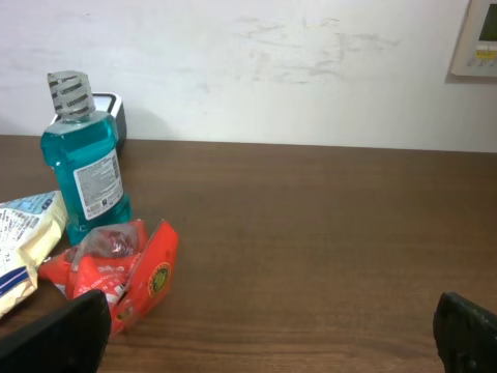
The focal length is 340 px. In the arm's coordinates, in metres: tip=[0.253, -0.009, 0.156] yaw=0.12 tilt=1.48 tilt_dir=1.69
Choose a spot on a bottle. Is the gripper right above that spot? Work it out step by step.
Bottle: at (79, 140)
Spot straight below the gripper: below the picture
Error right in the picture ≈ -0.173 m
Error up in the picture ≈ 0.213 m
Picture right, in the arm's axes = (cos(yaw), sin(yaw)) = (cos(0.12), sin(0.12)) = (0.993, 0.120)
Picture up, in the arm's axes = (-sin(yaw), cos(yaw)) = (-0.120, 0.993)
Move = error right × picture right + error up × picture up = -0.173 × (0.993, 0.120) + 0.213 × (-0.120, 0.993) = (-0.197, 0.191) m
Goal = tip + move = (0.253, -0.009) + (-0.197, 0.191) = (0.056, 0.182) m
Length of the move = √((-0.197)² + 0.191²) = 0.274 m
Lined up (within 0.02 m)? 0.274 ≥ 0.02, so no
